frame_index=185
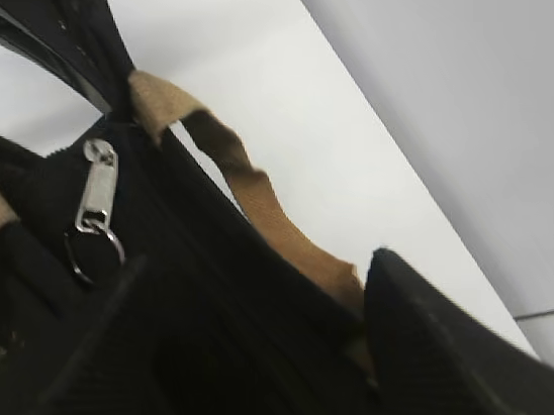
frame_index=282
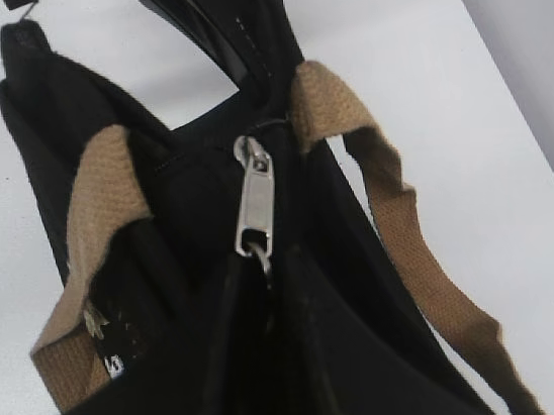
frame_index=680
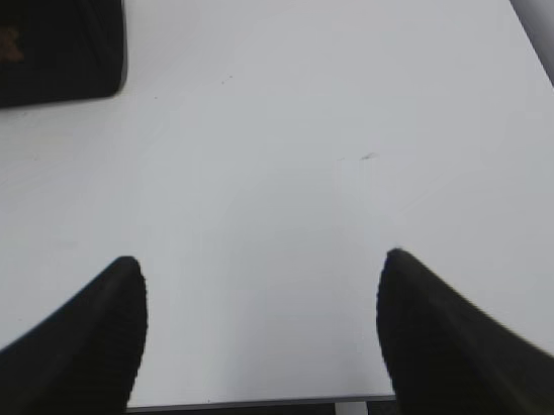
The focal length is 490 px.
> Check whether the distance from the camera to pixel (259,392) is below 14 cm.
No
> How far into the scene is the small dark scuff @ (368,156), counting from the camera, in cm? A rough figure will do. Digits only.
40
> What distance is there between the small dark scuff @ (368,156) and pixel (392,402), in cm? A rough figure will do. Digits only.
18
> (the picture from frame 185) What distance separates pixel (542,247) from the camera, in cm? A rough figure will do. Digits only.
40
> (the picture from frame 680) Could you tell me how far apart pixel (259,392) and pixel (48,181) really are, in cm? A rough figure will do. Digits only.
23
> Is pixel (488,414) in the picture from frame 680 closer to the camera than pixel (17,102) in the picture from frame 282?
Yes
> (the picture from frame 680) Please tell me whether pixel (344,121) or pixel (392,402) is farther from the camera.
pixel (344,121)
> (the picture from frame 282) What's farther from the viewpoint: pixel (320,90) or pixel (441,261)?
pixel (441,261)
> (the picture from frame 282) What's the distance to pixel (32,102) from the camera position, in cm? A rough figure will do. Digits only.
15
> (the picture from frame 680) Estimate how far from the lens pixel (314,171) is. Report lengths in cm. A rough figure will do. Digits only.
39
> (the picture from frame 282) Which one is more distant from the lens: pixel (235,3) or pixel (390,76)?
pixel (390,76)
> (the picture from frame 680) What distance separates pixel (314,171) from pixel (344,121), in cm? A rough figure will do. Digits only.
6
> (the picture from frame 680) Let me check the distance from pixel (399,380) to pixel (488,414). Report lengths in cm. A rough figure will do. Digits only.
4
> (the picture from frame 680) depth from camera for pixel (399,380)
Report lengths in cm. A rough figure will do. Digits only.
11
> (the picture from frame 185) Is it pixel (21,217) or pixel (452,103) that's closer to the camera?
pixel (21,217)
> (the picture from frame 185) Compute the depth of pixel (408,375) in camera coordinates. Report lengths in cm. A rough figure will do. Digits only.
10
